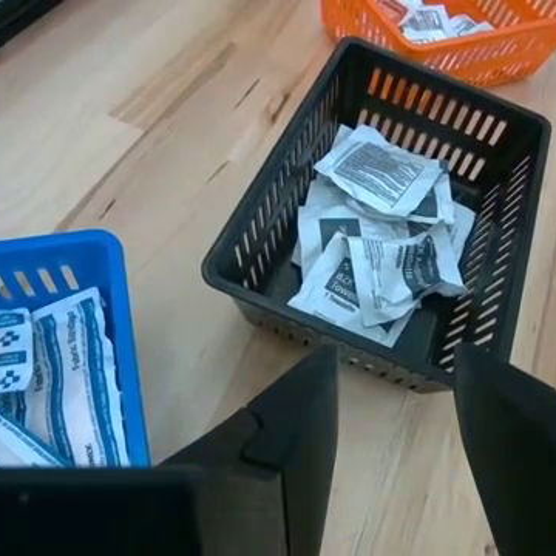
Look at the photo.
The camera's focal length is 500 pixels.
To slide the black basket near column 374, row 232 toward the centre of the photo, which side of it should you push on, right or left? right
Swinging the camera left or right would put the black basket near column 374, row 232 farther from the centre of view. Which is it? left
